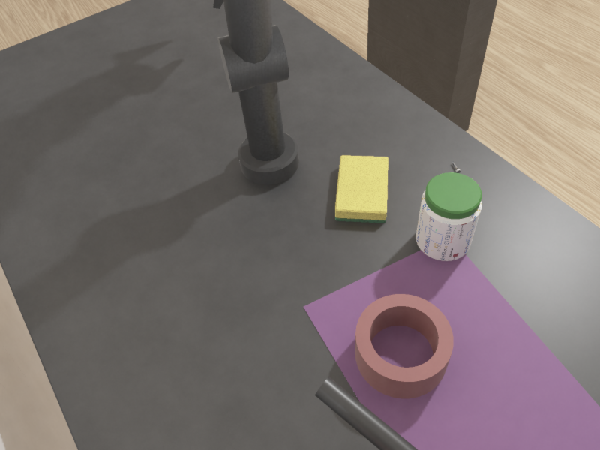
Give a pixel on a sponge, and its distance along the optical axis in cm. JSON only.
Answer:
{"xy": [362, 189], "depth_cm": 78.9}

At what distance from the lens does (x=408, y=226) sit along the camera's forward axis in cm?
77.3

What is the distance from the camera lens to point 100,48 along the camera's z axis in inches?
43.50

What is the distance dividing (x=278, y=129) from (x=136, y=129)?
0.295 metres

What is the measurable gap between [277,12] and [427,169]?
52.8 centimetres

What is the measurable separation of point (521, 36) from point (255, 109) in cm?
206.3

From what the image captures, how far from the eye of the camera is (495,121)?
208.1cm

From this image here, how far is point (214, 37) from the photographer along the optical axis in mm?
1100

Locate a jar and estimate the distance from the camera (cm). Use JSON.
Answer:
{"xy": [448, 216], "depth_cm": 65.8}

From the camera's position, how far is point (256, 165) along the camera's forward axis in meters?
0.819

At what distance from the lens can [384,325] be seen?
67.0cm

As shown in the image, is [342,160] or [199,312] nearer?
[199,312]

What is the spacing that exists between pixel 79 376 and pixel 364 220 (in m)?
0.422

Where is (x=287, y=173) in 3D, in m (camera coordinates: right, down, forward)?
(-0.019, -0.078, 0.831)

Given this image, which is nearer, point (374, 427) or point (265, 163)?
point (374, 427)

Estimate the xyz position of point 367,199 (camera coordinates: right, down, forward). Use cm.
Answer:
(9.5, -3.6, 77.6)

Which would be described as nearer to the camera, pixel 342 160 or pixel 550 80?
pixel 342 160

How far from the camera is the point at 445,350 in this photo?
602mm

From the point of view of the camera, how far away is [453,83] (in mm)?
1809
